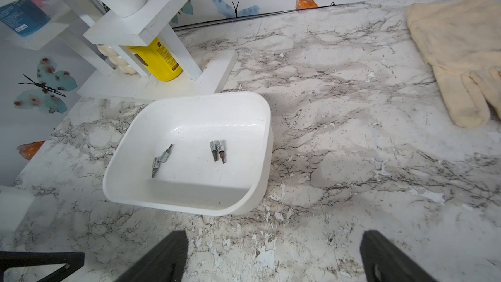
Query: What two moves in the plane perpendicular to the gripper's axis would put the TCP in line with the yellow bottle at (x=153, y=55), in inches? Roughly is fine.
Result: Left by 9 inches, up by 2 inches
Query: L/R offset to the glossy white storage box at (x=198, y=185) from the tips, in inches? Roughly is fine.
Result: Left by 4 inches
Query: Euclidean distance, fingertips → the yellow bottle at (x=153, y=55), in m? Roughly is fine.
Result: 0.40 meters
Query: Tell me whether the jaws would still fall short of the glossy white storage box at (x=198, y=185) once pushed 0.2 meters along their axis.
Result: No
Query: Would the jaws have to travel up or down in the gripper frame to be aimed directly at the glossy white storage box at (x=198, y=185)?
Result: Down
